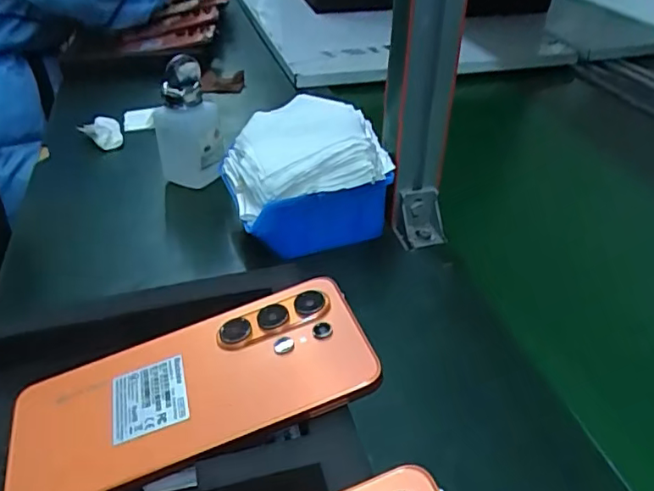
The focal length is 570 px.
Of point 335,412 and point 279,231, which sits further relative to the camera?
point 279,231

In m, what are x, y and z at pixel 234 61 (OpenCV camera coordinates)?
(-0.166, -0.329, 1.028)

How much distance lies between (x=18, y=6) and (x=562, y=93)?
39.35 inches

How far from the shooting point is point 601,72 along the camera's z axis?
3.043 feet

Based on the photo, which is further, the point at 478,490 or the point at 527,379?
the point at 527,379

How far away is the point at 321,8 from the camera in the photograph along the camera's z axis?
125.2 centimetres

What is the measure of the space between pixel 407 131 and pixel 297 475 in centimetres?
32.2

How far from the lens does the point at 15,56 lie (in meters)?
1.104

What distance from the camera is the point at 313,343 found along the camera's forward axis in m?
0.273

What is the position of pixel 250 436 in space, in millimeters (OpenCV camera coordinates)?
(-32, 81, 241)

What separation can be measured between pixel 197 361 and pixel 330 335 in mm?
67

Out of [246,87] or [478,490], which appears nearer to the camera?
[478,490]

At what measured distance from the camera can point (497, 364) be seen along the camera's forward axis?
41.2 centimetres

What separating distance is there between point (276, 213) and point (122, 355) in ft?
0.680

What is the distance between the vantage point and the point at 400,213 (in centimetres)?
52.1

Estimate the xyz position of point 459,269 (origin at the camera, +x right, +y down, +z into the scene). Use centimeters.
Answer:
(11.1, 2.0, 48.5)

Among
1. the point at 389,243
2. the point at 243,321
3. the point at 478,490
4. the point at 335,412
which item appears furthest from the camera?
the point at 389,243

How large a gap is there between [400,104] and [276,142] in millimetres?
109

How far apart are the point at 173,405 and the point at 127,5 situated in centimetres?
96.2

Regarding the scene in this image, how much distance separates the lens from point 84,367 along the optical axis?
285 mm

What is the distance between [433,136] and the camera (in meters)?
0.496

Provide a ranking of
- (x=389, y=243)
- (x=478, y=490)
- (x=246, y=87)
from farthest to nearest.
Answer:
(x=246, y=87) > (x=389, y=243) > (x=478, y=490)

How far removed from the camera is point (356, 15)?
130.1 cm
